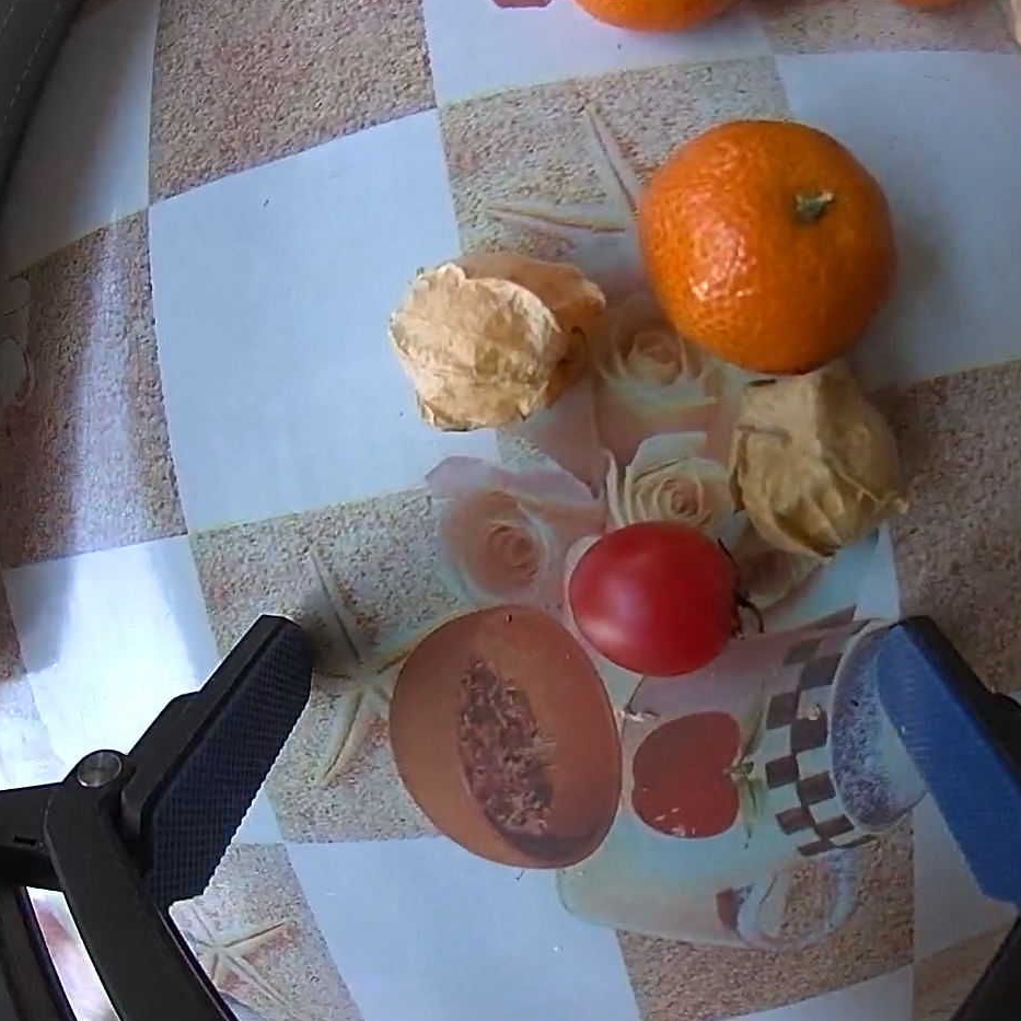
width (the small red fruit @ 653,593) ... 25 mm
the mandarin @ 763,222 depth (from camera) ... 79 mm
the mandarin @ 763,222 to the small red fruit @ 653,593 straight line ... 52 mm
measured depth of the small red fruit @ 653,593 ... 91 mm
